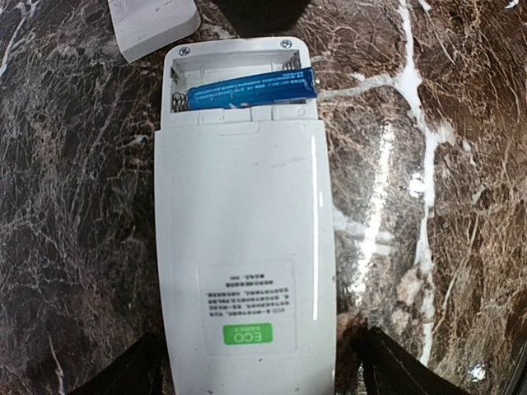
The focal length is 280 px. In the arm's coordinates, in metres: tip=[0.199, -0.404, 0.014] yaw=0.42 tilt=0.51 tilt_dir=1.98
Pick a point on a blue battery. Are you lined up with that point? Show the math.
Blue battery: pixel (288, 85)
Going straight down, the gripper lands at: (263, 348)
Gap right in the picture ≈ 0.009 m
Gap up in the picture ≈ 0.086 m
Picture right, in the arm's axes = (cos(yaw), sin(yaw)) = (cos(0.42), sin(0.42)) = (0.913, 0.408)
Picture up, in the arm's axes = (-sin(yaw), cos(yaw)) = (-0.408, 0.913)
Move = gap right × picture right + gap up × picture up = 0.009 × (0.913, 0.408) + 0.086 × (-0.408, 0.913) = (-0.027, 0.082) m
New position = tip + move = (0.199, -0.404) + (-0.027, 0.082) = (0.172, -0.322) m
Distance to move = √((-0.027)² + 0.082²) = 0.086 m
Lined up (within 0.02 m)? 0.086 ≥ 0.02, so no
